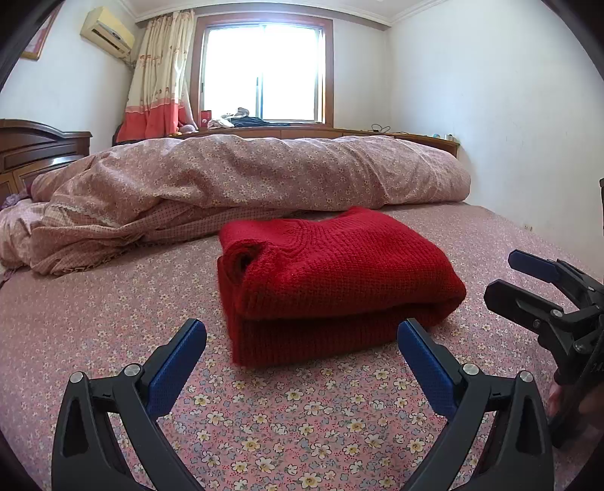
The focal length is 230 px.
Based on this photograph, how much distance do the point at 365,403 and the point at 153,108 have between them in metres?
2.56

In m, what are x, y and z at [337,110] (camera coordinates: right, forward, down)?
(0.397, 2.282, -1.640)

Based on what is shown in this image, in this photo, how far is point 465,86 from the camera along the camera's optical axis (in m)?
1.23

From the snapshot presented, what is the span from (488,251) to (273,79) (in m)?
2.71

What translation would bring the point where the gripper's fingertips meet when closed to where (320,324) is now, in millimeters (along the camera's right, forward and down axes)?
(13, 38, 18)

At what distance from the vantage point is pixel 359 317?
0.578ft

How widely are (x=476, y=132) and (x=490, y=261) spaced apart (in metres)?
1.78

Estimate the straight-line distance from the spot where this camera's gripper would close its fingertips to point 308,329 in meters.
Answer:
0.04

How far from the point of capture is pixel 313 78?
2145 mm

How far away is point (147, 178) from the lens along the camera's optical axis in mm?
332

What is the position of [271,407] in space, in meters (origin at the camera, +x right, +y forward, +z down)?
(-0.023, 0.141, 0.111)

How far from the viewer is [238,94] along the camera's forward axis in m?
2.08

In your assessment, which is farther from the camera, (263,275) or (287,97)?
(287,97)

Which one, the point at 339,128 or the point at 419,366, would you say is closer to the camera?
the point at 419,366

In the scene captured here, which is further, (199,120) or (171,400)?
(199,120)

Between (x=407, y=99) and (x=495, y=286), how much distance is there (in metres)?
2.76

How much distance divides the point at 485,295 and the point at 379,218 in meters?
0.17

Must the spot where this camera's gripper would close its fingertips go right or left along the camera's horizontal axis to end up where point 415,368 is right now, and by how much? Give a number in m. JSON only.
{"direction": "right", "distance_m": 0.051}

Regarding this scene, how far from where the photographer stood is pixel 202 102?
198.5 cm

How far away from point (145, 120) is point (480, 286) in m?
2.61

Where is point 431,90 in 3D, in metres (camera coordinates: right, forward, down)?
(1.270, 1.606, -1.616)

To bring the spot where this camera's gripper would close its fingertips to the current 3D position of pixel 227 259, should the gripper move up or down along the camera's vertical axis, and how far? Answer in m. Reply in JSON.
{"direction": "up", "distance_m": 0.031}

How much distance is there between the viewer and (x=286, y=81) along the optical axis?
6.937ft

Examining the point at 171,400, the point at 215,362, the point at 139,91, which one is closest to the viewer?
the point at 171,400

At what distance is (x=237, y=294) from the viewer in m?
0.14

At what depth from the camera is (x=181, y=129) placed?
1801 mm

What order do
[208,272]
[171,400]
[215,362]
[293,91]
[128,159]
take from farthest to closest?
1. [293,91]
2. [128,159]
3. [208,272]
4. [215,362]
5. [171,400]
